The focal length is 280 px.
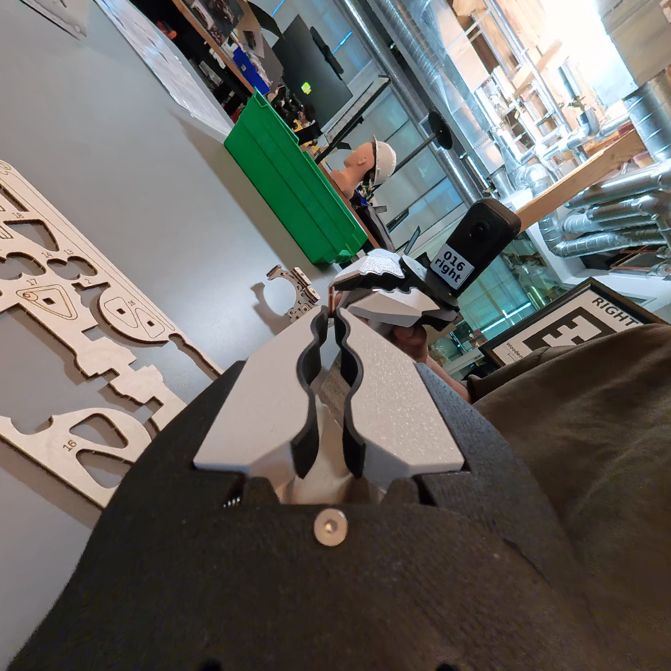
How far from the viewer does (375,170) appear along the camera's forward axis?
1659 millimetres

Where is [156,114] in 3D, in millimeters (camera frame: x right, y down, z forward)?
(-215, -265, 337)

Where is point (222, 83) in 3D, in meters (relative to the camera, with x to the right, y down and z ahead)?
(-1.030, -2.294, 2.565)

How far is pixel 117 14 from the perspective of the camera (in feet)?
1.438

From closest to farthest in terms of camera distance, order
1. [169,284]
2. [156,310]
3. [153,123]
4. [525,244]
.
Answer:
[156,310] → [169,284] → [153,123] → [525,244]

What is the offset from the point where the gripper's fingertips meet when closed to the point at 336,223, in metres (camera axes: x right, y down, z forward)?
(0.002, -0.179, 0.334)

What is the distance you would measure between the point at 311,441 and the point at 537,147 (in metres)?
4.669

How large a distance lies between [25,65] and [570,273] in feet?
16.315

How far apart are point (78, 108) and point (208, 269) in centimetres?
15.5

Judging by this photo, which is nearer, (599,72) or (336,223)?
(336,223)

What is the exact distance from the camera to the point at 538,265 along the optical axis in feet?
16.261

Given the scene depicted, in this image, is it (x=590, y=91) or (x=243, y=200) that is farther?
(x=590, y=91)

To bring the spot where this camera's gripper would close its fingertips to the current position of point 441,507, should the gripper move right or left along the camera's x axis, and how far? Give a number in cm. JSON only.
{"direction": "right", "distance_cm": 2.1}

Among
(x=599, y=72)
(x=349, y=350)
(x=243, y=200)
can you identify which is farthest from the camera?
(x=599, y=72)

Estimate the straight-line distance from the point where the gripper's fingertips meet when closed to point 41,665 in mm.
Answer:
135

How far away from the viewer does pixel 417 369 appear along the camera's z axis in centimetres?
9.3

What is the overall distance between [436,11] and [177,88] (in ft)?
16.555

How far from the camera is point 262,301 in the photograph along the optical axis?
282mm

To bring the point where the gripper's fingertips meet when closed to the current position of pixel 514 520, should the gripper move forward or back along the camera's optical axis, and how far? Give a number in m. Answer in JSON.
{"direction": "back", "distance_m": 0.098}

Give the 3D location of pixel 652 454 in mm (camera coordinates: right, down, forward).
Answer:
(236, 88, 209)

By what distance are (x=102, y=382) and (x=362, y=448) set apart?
0.392 ft

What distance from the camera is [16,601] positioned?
0.244 feet

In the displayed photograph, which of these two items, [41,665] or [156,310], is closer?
[41,665]

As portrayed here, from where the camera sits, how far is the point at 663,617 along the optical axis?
145 mm

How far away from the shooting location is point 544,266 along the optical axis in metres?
4.793

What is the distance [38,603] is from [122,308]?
11.7cm

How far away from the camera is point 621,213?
228.9 cm
